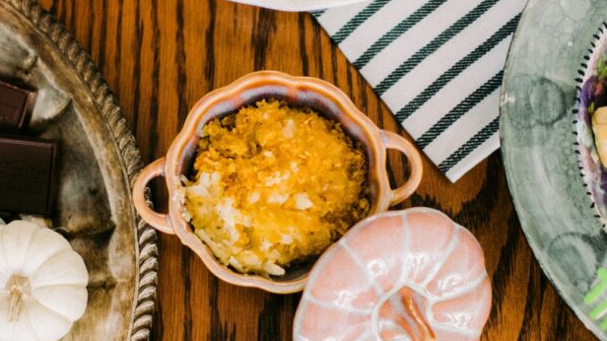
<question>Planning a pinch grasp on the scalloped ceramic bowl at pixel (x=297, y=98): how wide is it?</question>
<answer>116mm</answer>
